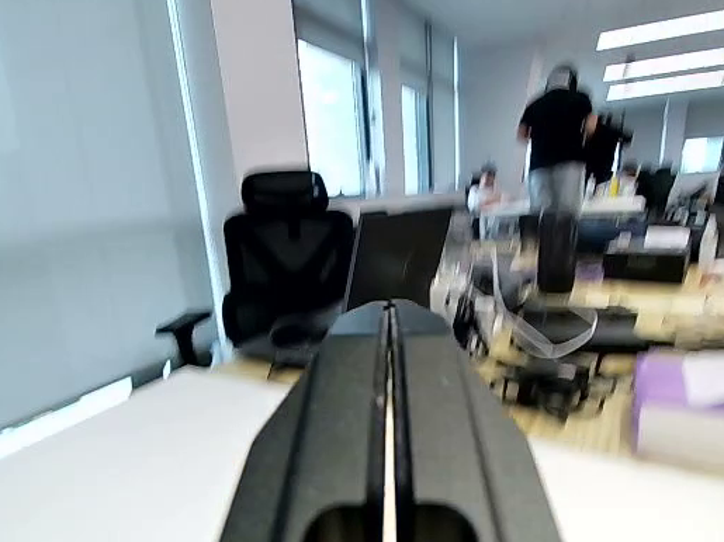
- what is distance of the point at x=537, y=412 to the camera
A rough figure will do. Tell me briefly.
- Around 20 inches.
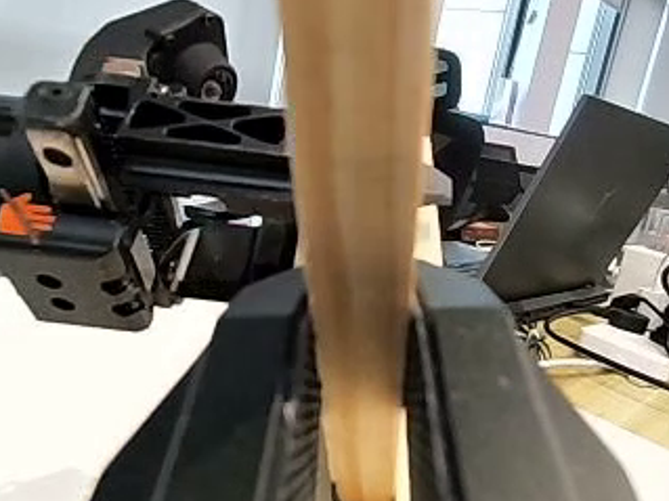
- what is distance of the point at x=70, y=86 to the camera
A rough figure will do. Tell me briefly.
- Around 6 inches.
